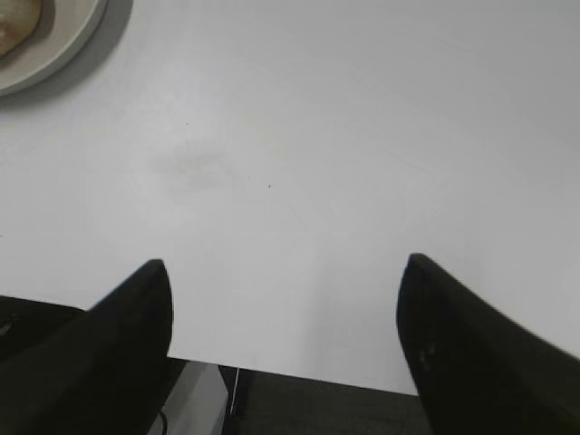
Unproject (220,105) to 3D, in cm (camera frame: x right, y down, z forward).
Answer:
(-5.4, -7.2, 33.4)

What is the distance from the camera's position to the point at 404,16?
0.344 metres

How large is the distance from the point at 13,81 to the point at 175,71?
0.106m

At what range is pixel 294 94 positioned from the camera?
0.337 m

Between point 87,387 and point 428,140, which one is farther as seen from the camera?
point 428,140

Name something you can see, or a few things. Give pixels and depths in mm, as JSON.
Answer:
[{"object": "croissant", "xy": [14, 24], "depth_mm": 315}, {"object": "plate", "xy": [63, 46], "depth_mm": 302}]

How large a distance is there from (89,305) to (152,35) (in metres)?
0.203

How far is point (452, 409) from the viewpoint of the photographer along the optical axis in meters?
0.089

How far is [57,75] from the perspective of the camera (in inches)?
13.04

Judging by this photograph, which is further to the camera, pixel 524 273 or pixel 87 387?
pixel 524 273

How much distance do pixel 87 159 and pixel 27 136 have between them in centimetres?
4.7

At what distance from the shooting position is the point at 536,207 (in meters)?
0.337

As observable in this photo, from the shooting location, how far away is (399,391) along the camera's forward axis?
12.58 inches

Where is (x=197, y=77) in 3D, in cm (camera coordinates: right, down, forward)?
(-7.1, -9.3, 33.5)

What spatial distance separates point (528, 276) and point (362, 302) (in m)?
0.126

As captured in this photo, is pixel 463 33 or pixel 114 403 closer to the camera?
pixel 114 403

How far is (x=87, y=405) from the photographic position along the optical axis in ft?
0.241

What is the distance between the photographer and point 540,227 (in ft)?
1.103
